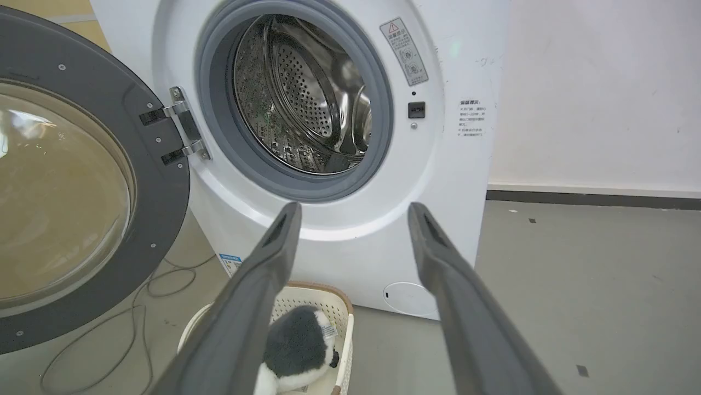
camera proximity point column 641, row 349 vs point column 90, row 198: Point column 90, row 198
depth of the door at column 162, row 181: 466 mm
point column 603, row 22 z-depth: 586 mm
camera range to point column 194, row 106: 477 mm
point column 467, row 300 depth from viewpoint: 70 mm
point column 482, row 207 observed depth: 394 mm
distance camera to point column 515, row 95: 731 mm
